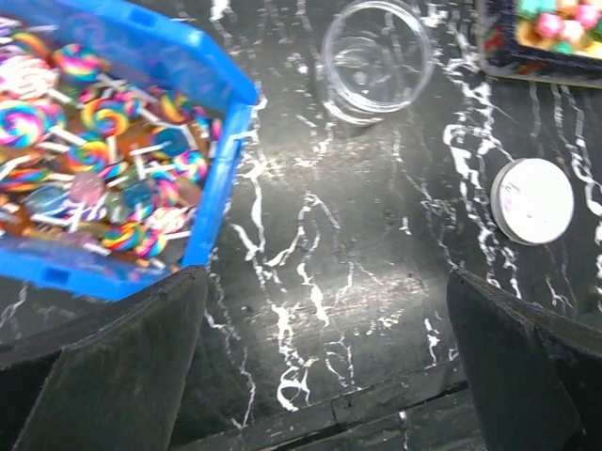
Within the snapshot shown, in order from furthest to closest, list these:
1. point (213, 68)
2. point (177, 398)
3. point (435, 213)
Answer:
point (435, 213)
point (213, 68)
point (177, 398)

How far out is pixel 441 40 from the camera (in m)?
0.371

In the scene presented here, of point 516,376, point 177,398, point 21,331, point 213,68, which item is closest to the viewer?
point 516,376

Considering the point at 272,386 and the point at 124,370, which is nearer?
the point at 124,370

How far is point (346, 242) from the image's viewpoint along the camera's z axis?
35.1 centimetres

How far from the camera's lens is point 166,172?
0.289 m

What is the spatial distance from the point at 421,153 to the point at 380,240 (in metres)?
0.089

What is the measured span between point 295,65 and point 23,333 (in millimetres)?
295

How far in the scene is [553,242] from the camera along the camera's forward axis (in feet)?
1.271

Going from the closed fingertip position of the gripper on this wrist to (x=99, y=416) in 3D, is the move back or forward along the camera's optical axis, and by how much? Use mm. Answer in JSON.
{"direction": "back", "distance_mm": 64}

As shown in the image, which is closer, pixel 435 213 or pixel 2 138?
pixel 2 138

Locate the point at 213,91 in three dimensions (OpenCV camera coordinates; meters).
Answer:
(-0.058, -0.089, 0.276)

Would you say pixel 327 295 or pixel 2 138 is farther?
pixel 327 295

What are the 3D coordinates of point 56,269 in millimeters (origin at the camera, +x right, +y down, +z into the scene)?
(-121, 22, 210)

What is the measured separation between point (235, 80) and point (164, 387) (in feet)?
0.652

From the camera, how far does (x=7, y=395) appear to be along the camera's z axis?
6.2 centimetres

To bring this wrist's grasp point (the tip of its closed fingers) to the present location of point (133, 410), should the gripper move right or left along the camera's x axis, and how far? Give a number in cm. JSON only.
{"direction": "left", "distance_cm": 4.9}

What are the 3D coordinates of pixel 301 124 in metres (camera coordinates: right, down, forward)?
(0.001, -0.086, 0.347)

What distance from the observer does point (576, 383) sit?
69 millimetres

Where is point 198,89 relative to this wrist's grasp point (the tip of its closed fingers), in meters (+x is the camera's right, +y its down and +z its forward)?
(-0.077, -0.111, 0.132)

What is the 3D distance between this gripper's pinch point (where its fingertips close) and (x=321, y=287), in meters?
0.201

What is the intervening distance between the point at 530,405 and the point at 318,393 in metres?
0.281

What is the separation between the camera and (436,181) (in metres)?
0.367

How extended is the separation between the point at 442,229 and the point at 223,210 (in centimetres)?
19.8

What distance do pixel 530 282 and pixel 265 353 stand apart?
0.263 meters

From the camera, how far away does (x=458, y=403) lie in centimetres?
37.0

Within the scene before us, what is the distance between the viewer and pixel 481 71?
1.237 feet
